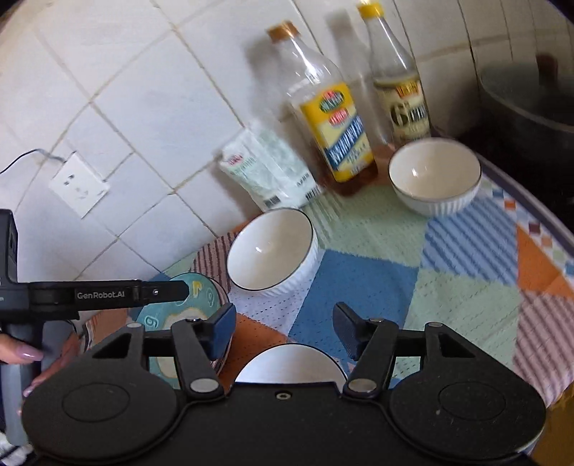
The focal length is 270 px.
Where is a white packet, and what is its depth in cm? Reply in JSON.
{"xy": [258, 159], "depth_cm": 34.8}
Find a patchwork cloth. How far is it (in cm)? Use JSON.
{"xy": [491, 271], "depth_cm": 21.8}
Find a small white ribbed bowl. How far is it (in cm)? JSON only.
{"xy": [435, 175], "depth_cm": 29.2}
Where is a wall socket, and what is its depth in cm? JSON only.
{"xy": [76, 183], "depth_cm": 31.6}
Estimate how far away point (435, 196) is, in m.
0.29
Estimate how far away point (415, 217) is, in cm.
30.5
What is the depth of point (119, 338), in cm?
7.6
